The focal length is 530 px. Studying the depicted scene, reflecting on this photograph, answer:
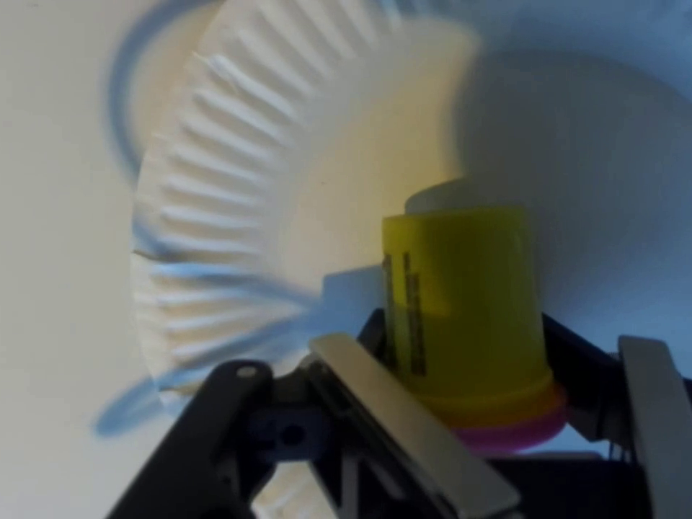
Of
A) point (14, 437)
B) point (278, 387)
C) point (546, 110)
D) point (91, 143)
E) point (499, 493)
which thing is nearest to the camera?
point (499, 493)

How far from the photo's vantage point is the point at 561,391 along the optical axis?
0.125 m

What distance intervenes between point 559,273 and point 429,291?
4.9cm

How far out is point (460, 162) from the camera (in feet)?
0.481

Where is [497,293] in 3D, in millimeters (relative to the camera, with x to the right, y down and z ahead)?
(36, 8, 124)

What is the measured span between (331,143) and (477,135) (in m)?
0.040

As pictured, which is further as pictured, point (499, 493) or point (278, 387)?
point (278, 387)

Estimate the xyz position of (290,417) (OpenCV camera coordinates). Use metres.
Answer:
(-0.011, 0.032, 0.109)

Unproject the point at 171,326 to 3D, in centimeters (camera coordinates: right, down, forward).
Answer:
(-5.4, 2.1, 16.7)

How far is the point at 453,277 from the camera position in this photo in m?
0.124

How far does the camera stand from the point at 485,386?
120 mm

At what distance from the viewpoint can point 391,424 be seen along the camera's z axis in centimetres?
9.0

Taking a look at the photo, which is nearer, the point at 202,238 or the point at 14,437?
the point at 202,238

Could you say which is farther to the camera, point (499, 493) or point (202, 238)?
point (202, 238)

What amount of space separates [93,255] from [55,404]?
6.4cm

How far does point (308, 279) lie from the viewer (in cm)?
16.2

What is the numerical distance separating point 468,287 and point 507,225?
0.018 meters

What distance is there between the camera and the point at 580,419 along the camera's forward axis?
0.406 feet

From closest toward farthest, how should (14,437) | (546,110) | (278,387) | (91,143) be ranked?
1. (278,387)
2. (546,110)
3. (91,143)
4. (14,437)

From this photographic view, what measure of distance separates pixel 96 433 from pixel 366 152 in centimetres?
14.6

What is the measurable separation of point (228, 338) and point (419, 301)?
70 millimetres

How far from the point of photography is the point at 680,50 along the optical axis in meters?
0.128

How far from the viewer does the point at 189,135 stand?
14.6cm
